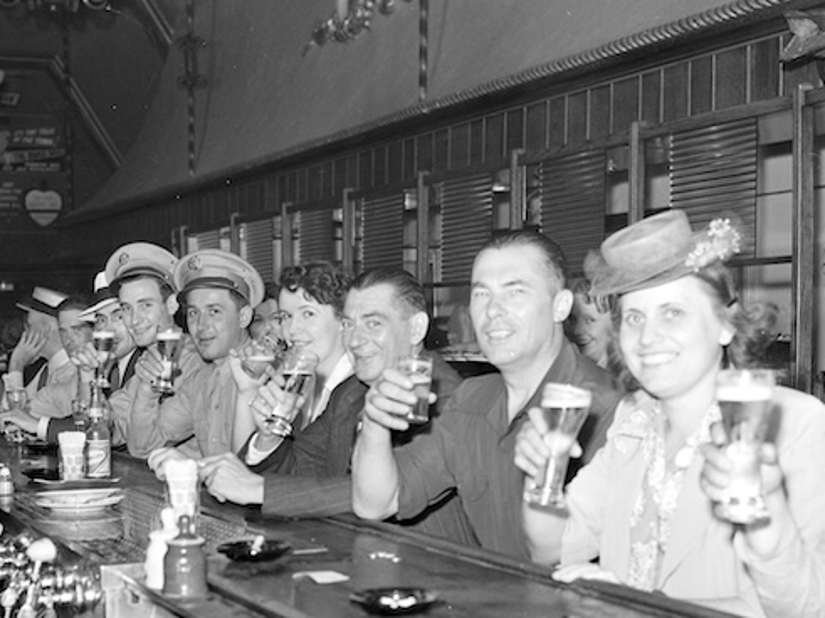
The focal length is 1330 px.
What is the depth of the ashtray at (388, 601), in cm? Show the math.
Endpoints: (350, 600), (437, 600)
True span ~ 12.5 cm
Span in pixels = 437 - 350 = 87 px
Depth = focal length * true span / span in pixels = 1330 * 12.5 / 87 = 191.1 cm
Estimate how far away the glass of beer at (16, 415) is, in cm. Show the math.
Endpoints: (17, 386), (12, 443)
True span ~ 29.9 cm
Span in pixels = sqrt((17 - 12)**2 + (443 - 386)**2) = 57 px
Depth = focal length * true span / span in pixels = 1330 * 29.9 / 57 = 697.7 cm
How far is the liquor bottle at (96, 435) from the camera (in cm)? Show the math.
Endpoints: (98, 380), (98, 479)
True span ~ 30.7 cm
Span in pixels = 479 - 380 = 99 px
Depth = focal length * true span / span in pixels = 1330 * 30.7 / 99 = 412.4 cm
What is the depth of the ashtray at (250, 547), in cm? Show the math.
Endpoints: (218, 553), (290, 545)
True span ~ 13.0 cm
Span in pixels = sqrt((290 - 218)**2 + (553 - 545)**2) = 72 px
Depth = focal length * true span / span in pixels = 1330 * 13.0 / 72 = 240.1 cm
